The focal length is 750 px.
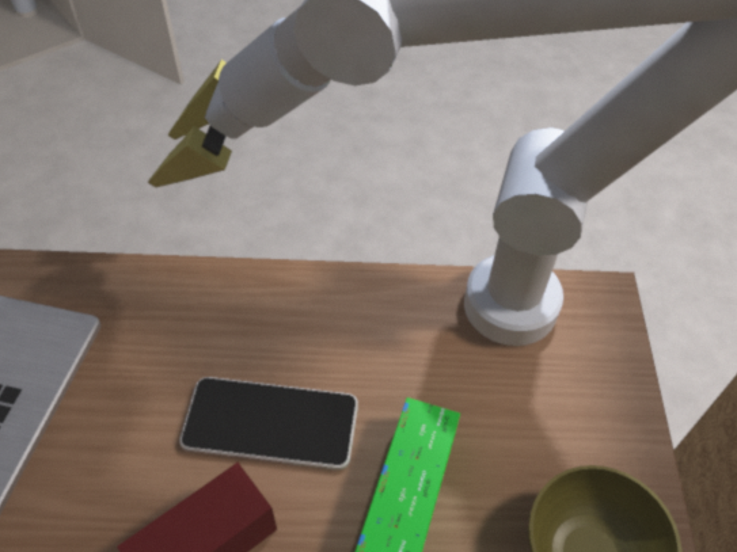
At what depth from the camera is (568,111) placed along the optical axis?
78.83 inches

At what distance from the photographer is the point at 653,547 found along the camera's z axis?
61.2 centimetres

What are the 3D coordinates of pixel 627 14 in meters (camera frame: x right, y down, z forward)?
(0.160, -0.161, 0.460)

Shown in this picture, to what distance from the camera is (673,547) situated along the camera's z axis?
0.59m

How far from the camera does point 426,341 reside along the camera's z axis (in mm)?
752

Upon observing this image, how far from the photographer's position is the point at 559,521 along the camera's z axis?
2.091 feet

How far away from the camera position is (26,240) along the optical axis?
170.5cm

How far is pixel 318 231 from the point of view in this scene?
5.699ft

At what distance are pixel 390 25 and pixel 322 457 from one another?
373 millimetres

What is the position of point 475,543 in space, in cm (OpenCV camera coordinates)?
(9.1, 22.6, 63.2)

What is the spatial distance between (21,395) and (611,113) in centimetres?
56.5

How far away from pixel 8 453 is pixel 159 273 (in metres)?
0.23

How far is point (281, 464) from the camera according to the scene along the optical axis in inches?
26.46

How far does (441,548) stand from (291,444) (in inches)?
6.27

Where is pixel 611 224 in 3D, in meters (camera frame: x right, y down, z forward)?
(0.575, -0.122, 1.766)

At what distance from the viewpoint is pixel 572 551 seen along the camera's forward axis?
0.62 m
